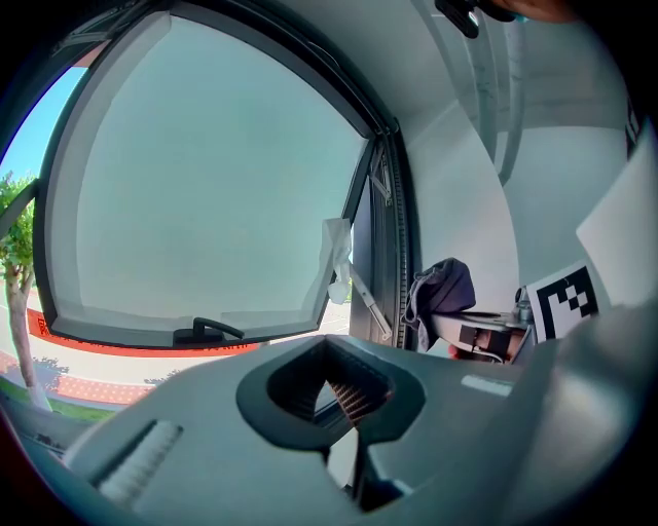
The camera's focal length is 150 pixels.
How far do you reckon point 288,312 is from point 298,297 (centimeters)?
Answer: 6.0
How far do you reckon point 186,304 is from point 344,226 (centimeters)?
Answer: 47.9
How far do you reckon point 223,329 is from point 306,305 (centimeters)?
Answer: 27.6
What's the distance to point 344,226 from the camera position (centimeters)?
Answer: 48.8
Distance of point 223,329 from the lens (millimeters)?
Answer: 296
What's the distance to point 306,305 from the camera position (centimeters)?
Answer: 51.8
